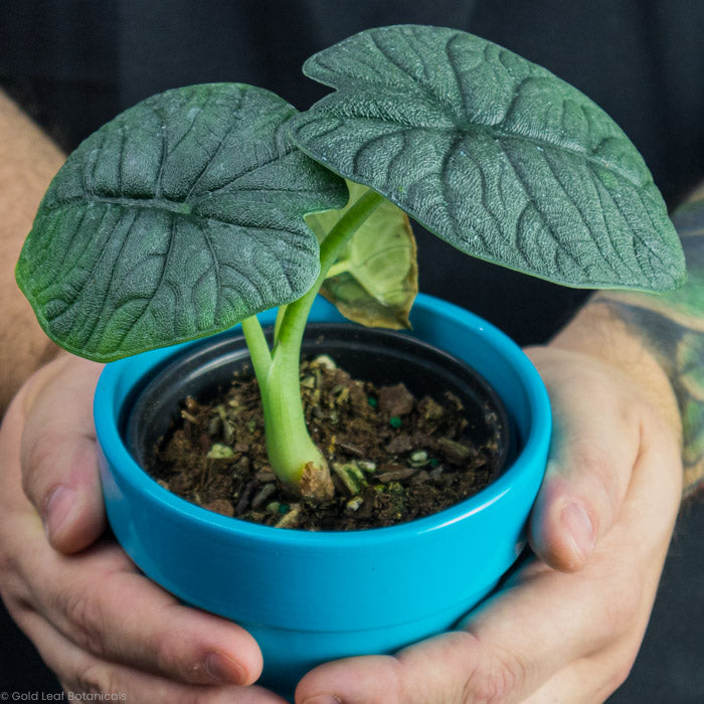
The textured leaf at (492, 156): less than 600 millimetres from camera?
Yes
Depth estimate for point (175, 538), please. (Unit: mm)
~310 millimetres
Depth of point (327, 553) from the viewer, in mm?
~295 millimetres
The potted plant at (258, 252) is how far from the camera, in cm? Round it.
~28 centimetres
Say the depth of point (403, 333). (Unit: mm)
~404 millimetres
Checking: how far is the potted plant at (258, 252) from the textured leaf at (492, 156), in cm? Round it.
~7 centimetres
